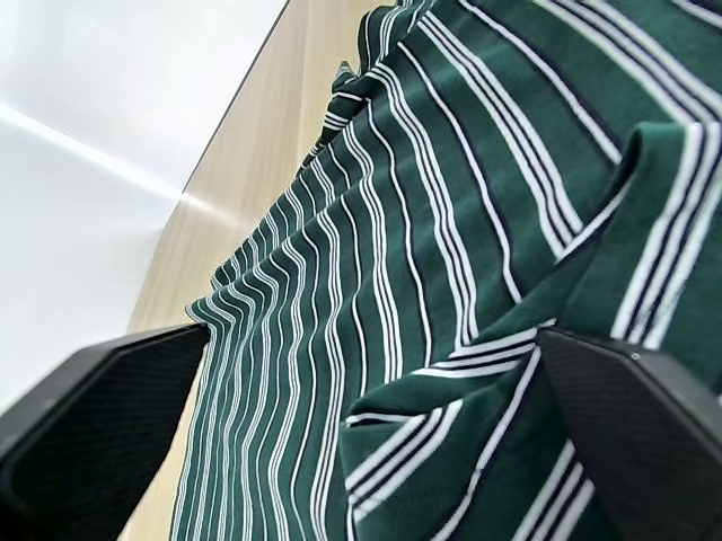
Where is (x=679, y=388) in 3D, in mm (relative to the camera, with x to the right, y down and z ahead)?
(47, 14, 51)

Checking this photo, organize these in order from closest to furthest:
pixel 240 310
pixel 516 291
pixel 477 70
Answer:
pixel 516 291, pixel 477 70, pixel 240 310

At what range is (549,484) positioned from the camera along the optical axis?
3.47 inches

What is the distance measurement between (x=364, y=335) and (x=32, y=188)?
0.899 meters

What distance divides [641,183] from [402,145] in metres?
0.118

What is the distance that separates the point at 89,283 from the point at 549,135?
870 millimetres

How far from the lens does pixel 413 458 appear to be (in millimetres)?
94

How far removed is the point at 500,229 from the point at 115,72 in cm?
90.3

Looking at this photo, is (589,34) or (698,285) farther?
(589,34)

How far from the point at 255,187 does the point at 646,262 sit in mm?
374

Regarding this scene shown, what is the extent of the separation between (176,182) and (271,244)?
2.612 ft

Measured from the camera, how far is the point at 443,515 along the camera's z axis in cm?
9.2

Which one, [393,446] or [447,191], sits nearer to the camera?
[393,446]

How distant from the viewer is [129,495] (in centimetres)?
6.1

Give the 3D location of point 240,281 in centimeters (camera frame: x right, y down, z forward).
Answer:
(-10.9, -1.1, 29.5)

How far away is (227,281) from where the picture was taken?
1.129 ft

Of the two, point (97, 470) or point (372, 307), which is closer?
point (97, 470)

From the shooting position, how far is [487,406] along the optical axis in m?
0.095

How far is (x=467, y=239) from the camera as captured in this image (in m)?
0.130

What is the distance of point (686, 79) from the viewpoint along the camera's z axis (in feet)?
0.297

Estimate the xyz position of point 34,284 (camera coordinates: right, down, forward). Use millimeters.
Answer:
(-629, -17, 643)

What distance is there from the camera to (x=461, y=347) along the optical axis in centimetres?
11.0

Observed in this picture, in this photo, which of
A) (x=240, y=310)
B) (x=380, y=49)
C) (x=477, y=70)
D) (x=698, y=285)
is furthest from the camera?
(x=240, y=310)
